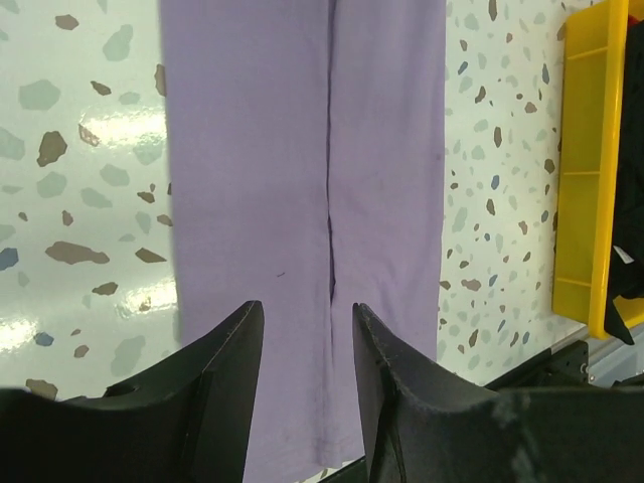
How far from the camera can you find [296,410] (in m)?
0.31

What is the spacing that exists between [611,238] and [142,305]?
0.48 metres

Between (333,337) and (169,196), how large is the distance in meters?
0.17

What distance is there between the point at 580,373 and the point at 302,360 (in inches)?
16.46

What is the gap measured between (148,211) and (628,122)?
1.543ft

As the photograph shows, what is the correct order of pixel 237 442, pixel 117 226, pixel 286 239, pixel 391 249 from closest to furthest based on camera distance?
pixel 237 442, pixel 117 226, pixel 286 239, pixel 391 249

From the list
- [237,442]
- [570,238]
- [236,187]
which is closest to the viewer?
[237,442]

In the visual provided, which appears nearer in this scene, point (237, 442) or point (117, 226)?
point (237, 442)

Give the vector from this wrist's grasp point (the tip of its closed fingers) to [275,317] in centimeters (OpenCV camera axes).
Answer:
(-3.2, 3.0, 14.7)

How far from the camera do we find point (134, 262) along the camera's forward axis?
242 millimetres

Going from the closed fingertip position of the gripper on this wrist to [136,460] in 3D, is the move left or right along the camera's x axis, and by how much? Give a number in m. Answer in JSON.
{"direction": "left", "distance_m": 0.018}

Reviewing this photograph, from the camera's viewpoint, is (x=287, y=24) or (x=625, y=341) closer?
(x=287, y=24)

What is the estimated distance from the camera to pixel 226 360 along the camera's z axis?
0.09m

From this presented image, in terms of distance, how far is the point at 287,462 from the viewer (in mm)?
316

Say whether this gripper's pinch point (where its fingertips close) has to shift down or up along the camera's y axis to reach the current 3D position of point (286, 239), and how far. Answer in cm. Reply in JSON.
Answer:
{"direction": "up", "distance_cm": 2.8}

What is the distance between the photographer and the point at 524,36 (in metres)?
0.40

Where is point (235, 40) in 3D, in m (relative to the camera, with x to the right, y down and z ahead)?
(-0.061, -0.134, 0.255)

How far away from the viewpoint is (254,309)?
0.434 ft

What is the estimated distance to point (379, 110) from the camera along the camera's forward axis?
0.32 m

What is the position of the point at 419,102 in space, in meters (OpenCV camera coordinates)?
(0.079, -0.124, 0.339)

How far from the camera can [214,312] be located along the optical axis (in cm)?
27.1

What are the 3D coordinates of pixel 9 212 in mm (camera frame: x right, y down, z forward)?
(-171, -17, 208)

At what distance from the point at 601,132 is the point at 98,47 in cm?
45.3

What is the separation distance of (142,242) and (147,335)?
61 millimetres

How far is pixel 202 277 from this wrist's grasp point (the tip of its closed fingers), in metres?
0.14

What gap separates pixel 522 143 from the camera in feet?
1.37

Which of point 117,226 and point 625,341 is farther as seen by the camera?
point 625,341
